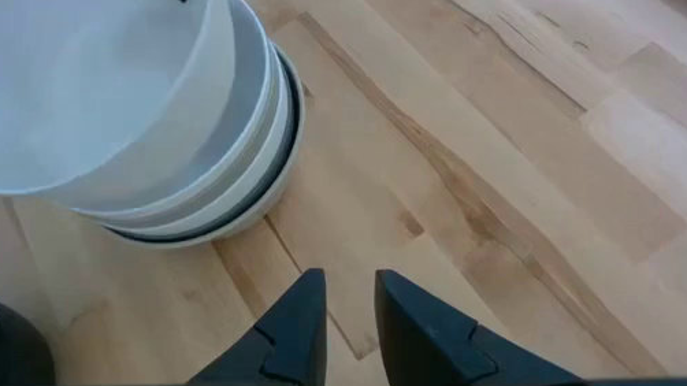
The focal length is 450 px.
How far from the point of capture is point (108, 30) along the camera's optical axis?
25.7cm

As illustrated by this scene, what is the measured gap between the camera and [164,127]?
0.592 feet

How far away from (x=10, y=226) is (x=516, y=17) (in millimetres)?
447

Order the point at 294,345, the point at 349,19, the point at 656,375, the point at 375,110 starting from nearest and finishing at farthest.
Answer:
1. the point at 294,345
2. the point at 656,375
3. the point at 375,110
4. the point at 349,19

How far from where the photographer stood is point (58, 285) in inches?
12.91

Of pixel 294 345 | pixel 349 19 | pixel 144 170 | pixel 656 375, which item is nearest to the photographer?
pixel 294 345

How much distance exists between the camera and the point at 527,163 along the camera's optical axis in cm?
31.6

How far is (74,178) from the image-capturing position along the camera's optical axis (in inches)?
6.74

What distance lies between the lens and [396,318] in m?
0.09

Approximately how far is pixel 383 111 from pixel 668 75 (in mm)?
200

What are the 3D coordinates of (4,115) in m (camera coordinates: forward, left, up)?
(0.232, 0.184, 0.042)

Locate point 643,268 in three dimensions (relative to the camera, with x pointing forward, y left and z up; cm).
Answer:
(27.9, -18.4, -4.7)

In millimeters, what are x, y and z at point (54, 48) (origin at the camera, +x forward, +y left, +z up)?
(251, 167, 83)

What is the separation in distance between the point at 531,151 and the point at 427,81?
0.09 metres

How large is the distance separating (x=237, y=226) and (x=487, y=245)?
0.16 meters

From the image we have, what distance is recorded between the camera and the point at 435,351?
71mm

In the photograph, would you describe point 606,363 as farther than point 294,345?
Yes

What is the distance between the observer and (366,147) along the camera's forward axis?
1.107 ft

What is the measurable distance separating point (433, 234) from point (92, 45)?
242 mm

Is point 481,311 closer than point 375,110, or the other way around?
point 481,311

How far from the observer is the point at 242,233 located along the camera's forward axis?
0.32 metres

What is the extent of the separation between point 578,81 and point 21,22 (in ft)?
1.19
